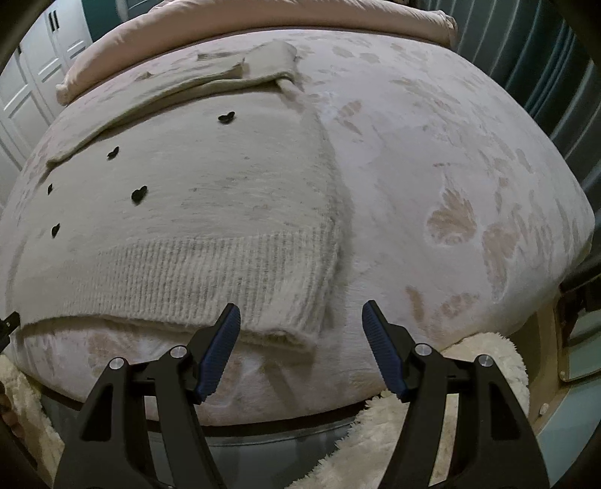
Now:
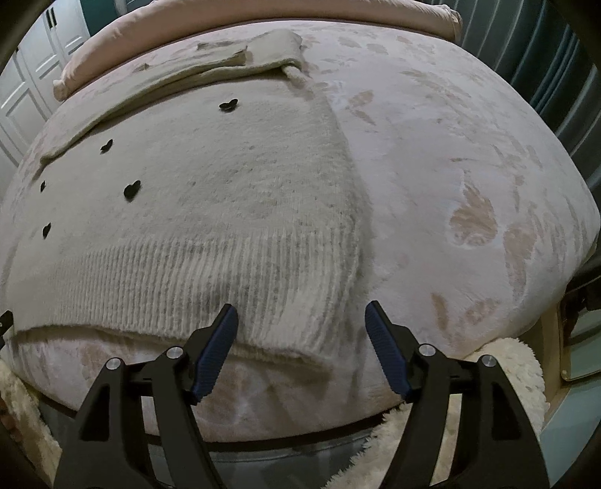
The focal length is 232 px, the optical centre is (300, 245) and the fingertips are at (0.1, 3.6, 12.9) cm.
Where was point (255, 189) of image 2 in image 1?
[250, 195]
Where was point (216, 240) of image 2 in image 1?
[215, 239]
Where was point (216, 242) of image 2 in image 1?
[215, 241]
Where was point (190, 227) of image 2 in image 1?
[192, 228]
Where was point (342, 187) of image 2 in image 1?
[325, 193]
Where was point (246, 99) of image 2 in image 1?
[242, 111]
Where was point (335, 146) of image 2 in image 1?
[321, 156]
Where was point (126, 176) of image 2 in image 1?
[132, 182]
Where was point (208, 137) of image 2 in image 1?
[207, 148]
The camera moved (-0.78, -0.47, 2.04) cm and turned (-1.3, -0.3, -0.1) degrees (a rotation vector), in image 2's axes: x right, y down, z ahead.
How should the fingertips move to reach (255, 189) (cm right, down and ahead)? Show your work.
Match in image 1: (250, 195)
Lens distortion: small
Without the rotation = (250, 195) rotated by (1.3, 0.3, 0.1) degrees = (251, 189)
Parallax in x = 251 − 255 = -4 px, too small to triangulate
Depth by eye ≈ 15.1 cm
Right of the camera = (x − centre x) × depth ÷ focal length = (255 − 300) × 15.1 ÷ 232 = -2.9 cm
Down from the camera = (y − centre y) × depth ÷ focal length = (189 − 245) × 15.1 ÷ 232 = -3.6 cm
Offset = (right, down, depth) − fingertips = (-2.9, -3.6, 15.1) − (0.1, 3.6, 12.9) = (-3.0, -7.2, 2.2) cm
Would closing now pinch that exact spot? no
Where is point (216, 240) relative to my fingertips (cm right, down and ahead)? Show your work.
Match in image 1: (215, 239)
Lens distortion: small
Without the rotation = (215, 239) rotated by (1.3, 0.3, 0.1) degrees = (216, 234)
Parallax in y = 234 − 240 = -6 px, too small to triangulate
Depth by eye ≈ 13.5 cm
Right of the camera ≈ -5.1 cm
Down from the camera ≈ -0.3 cm
Offset = (right, down, depth) − fingertips = (-5.1, -0.3, 13.5) − (0.1, 3.6, 12.9) = (-5.2, -3.9, 0.6) cm
Would closing now pinch that exact spot? no
